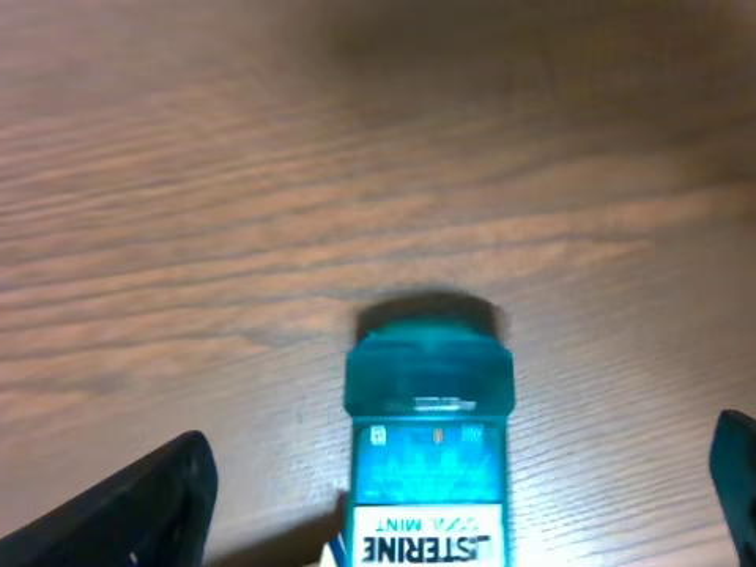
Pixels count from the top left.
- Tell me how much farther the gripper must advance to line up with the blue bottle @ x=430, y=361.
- Around 0.118 m to go.
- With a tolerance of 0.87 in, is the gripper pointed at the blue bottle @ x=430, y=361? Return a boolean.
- false
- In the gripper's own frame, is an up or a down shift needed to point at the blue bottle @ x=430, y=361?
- Move down.
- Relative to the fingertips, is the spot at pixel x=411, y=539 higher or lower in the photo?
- The spot at pixel x=411, y=539 is lower in the photo.
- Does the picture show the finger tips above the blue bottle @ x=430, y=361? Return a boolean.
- False.
